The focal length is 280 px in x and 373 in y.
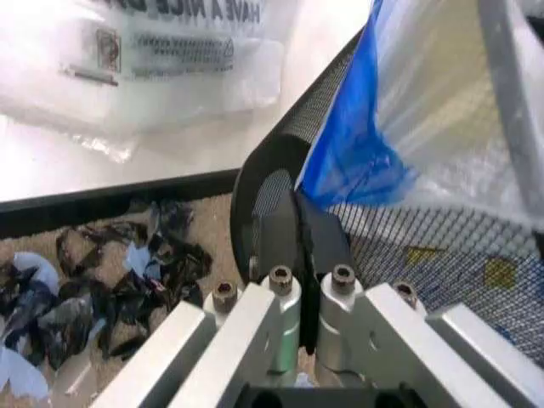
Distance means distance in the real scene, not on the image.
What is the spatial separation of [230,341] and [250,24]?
1.020ft

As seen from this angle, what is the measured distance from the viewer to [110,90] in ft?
0.745

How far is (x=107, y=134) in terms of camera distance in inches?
9.73

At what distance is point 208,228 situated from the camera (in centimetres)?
51.5

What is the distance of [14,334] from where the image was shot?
0.309 m

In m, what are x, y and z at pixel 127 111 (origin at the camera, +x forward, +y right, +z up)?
(0.243, -0.129, 0.063)

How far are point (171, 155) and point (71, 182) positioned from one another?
0.137 metres

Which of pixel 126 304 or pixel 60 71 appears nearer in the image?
pixel 60 71

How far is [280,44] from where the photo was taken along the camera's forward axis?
38.1 cm

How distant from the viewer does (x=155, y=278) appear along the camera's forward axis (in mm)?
417

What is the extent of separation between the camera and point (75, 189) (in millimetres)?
373

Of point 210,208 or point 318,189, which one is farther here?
point 210,208

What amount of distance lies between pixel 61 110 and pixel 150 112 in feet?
0.223

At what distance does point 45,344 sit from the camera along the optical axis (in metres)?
0.318

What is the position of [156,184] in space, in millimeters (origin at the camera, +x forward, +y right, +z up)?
(456, -192, 29)

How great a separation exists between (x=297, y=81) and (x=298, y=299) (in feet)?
1.470

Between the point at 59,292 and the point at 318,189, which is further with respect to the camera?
the point at 59,292

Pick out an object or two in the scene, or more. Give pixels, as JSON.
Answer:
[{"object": "mesh", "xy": [408, 246]}]
